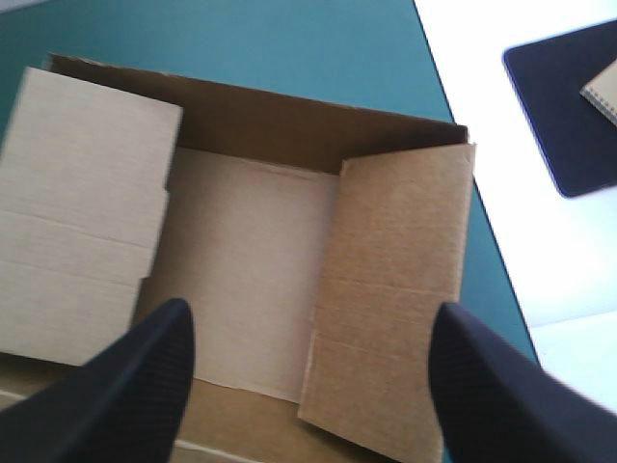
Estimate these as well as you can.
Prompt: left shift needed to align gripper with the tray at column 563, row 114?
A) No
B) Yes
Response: A

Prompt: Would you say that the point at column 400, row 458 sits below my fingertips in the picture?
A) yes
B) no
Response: A

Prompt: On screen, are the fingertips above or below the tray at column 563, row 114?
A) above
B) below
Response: B

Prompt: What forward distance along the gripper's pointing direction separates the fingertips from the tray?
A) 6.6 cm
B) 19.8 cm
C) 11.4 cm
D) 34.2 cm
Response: D

